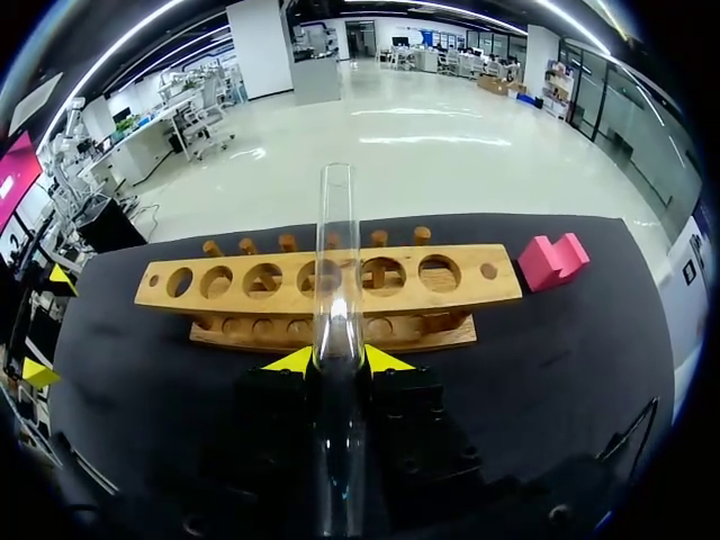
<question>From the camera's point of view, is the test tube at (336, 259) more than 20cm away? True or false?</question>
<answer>false</answer>
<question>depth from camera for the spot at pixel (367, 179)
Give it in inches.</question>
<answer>65.5in</answer>
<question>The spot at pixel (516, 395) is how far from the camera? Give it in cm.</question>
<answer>13.0cm</answer>
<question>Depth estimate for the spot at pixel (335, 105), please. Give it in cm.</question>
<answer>281.2cm</answer>
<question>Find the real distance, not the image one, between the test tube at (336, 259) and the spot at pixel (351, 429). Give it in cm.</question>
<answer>7.2cm</answer>
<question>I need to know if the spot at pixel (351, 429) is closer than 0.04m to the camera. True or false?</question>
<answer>false</answer>
